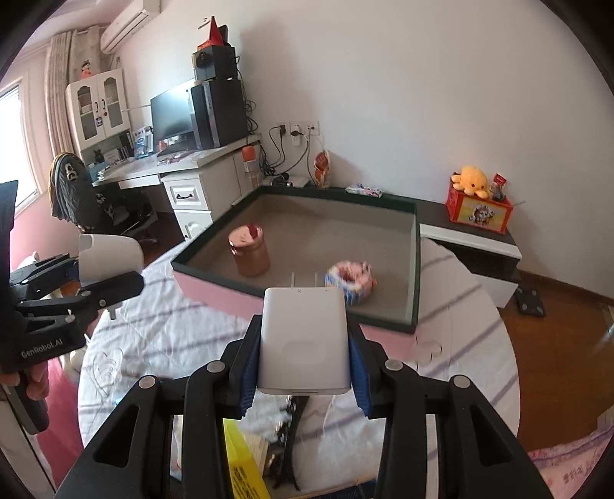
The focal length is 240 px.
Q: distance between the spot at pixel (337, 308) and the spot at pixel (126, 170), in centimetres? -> 186.2 cm
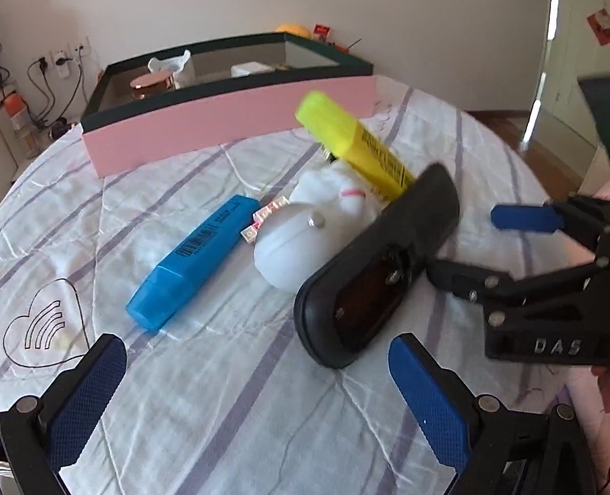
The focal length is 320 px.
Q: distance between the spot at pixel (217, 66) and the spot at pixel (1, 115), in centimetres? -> 98.0 cm
